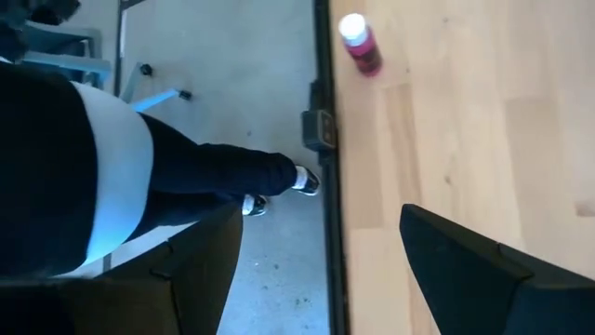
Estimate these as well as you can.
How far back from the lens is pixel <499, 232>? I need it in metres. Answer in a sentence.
In this image, the depth of pixel <499, 232> is roughly 0.321 metres.
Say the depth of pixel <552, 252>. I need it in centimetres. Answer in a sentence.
The camera is separated from pixel <552, 252> by 30.1 centimetres.
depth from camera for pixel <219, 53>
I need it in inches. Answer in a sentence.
Seen from the camera, pixel <219, 53> lies at a depth of 64.5 inches.
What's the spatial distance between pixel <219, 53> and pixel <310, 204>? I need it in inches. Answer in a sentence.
Pixel <219, 53> and pixel <310, 204> sit about 38.2 inches from each other.
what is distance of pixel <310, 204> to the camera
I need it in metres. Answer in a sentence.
Pixel <310, 204> sits 1.312 metres from the camera.
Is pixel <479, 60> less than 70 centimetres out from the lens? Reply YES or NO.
YES
